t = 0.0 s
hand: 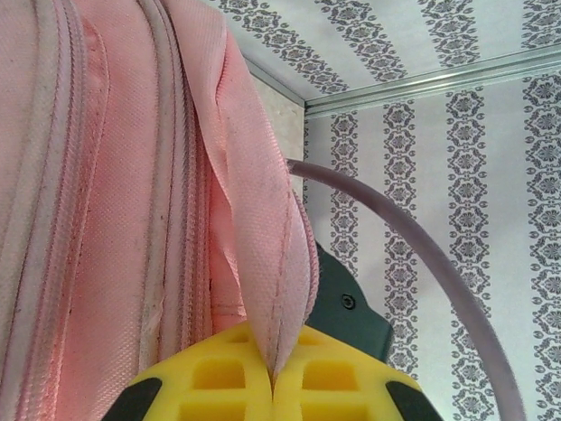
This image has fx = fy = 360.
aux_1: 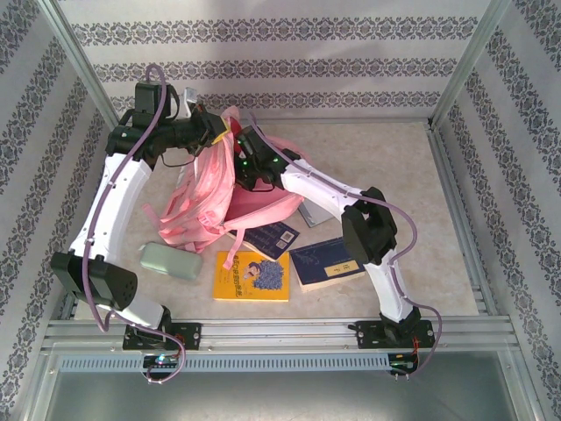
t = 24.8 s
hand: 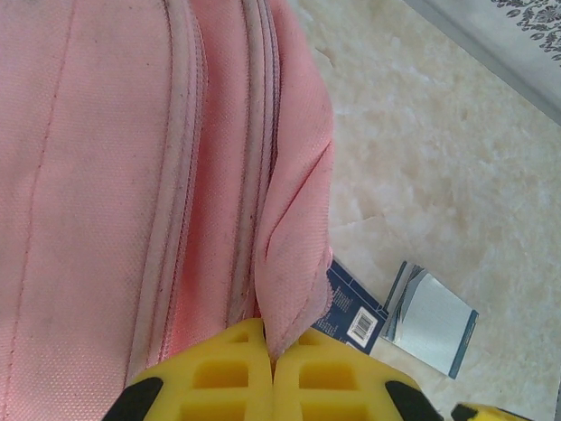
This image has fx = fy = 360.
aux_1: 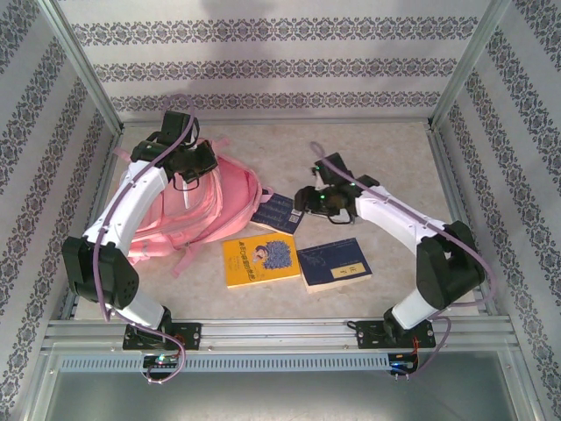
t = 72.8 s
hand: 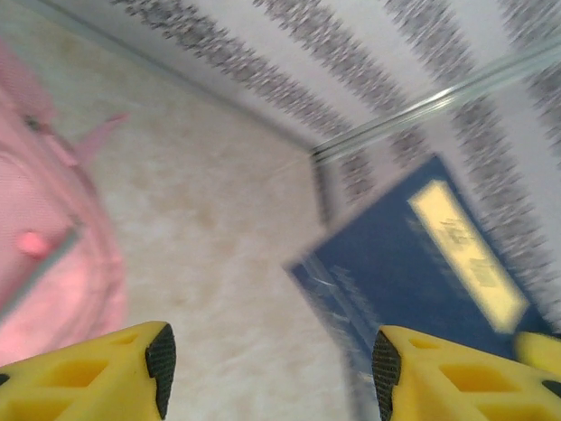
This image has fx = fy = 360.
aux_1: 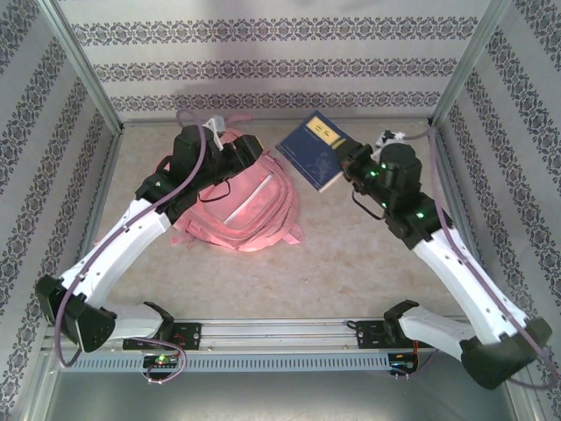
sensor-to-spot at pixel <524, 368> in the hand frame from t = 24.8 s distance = 55 cm.
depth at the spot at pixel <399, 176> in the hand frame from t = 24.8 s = 42 cm.
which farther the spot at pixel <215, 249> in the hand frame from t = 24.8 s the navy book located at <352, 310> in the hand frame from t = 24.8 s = The navy book located at <352, 310> in the hand frame from t = 24.8 s.
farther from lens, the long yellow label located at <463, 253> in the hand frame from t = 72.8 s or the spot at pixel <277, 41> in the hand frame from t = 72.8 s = The spot at pixel <277, 41> in the hand frame from t = 72.8 s.
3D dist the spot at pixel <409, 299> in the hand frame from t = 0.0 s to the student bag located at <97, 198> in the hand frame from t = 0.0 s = 77 cm.
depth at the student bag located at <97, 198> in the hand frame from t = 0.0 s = 10 cm.
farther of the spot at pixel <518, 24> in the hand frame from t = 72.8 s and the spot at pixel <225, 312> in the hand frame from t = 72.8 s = The spot at pixel <518, 24> in the hand frame from t = 72.8 s.
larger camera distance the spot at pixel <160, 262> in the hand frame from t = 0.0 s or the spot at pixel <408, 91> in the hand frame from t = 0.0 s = The spot at pixel <408, 91> in the hand frame from t = 0.0 s.
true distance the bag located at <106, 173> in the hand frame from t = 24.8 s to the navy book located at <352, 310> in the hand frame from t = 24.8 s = 32 cm.
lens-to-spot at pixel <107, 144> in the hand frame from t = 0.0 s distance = 11 cm.
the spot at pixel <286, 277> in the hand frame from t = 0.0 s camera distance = 8 cm.
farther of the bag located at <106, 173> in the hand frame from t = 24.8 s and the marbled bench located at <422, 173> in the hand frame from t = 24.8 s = The marbled bench.
